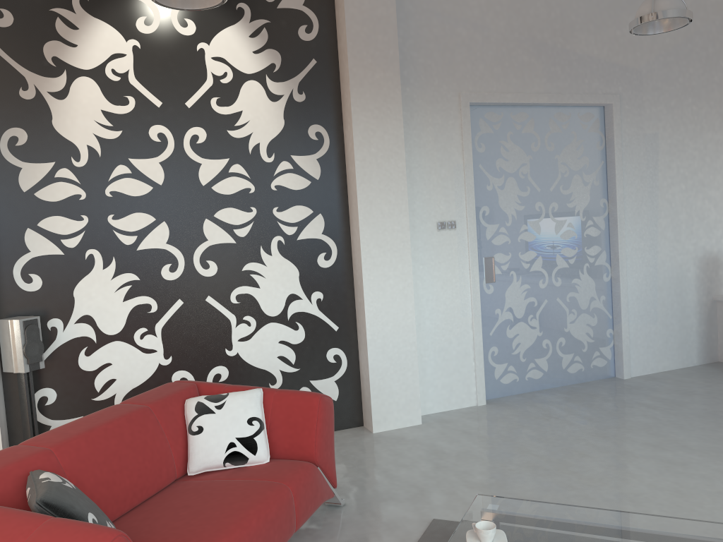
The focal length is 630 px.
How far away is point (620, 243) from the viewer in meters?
5.60

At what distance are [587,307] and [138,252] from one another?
3835mm

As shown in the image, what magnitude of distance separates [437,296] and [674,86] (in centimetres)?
307

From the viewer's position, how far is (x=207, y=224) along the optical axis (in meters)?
4.37

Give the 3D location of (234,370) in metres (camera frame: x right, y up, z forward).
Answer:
(-0.91, -0.71, 4.47)

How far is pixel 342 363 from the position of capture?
187 inches

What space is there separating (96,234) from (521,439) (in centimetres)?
318

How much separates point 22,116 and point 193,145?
1.05 m

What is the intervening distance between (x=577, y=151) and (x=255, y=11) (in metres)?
2.98

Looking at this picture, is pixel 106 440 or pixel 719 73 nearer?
pixel 106 440

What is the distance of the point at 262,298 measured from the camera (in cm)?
452

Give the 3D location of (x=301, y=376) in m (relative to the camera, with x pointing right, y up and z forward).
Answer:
(-0.44, -0.78, 4.65)

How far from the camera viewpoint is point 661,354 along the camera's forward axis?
5841 mm

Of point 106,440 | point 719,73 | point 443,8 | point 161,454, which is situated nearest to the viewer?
point 106,440

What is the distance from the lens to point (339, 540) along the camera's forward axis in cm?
307

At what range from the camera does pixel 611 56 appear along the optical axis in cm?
551

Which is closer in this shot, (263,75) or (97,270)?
(97,270)

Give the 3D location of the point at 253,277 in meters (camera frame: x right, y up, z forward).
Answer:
(-0.77, -0.05, 4.50)

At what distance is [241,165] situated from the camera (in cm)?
443

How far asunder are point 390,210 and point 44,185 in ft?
7.64

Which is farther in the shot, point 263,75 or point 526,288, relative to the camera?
point 526,288

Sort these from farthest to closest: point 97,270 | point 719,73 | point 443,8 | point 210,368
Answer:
point 719,73 → point 443,8 → point 210,368 → point 97,270

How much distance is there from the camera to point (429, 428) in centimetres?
466
